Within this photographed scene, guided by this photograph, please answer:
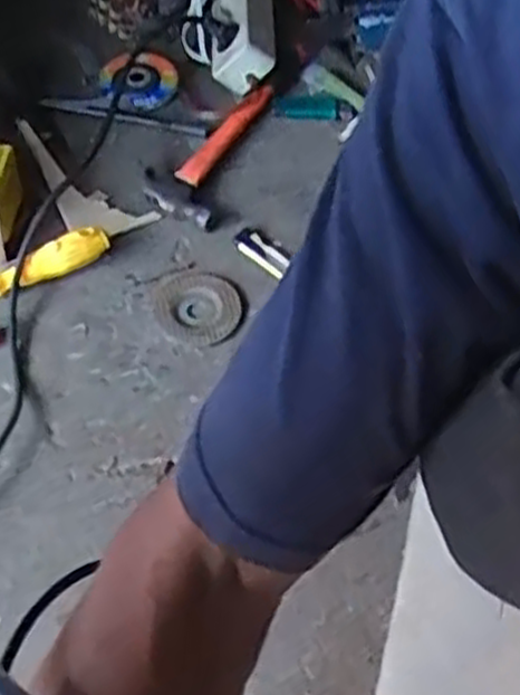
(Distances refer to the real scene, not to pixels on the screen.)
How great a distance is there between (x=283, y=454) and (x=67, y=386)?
43.0 centimetres

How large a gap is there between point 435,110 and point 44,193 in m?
0.668

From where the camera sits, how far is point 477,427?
28.3 cm

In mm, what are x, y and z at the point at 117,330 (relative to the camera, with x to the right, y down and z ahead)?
(-119, -15, 738)

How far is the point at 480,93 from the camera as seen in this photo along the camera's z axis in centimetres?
24.2

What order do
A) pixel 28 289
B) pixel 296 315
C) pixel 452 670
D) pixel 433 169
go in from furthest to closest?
pixel 28 289, pixel 452 670, pixel 296 315, pixel 433 169

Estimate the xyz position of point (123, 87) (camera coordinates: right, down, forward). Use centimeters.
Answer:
(-13.8, -26.3, 88.7)

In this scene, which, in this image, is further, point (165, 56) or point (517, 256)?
point (165, 56)

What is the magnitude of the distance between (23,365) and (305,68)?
17.72 inches

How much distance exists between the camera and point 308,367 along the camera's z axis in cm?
29.5

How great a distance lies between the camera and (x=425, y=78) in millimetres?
260

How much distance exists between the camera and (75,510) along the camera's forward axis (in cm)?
64.5

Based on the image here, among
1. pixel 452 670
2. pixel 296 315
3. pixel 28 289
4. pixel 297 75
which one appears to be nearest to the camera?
pixel 296 315

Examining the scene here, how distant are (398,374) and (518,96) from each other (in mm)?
93

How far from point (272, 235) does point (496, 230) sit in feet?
1.787

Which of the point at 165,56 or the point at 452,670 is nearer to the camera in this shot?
the point at 452,670

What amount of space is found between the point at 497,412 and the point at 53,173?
2.211 feet

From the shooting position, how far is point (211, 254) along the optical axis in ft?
2.583

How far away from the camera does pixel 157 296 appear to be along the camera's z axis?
0.761 metres

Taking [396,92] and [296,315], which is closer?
[396,92]

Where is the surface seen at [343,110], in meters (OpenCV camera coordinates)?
(0.085, -0.243, 0.899)

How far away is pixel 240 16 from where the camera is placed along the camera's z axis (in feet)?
3.036

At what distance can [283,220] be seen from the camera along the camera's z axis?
807 millimetres
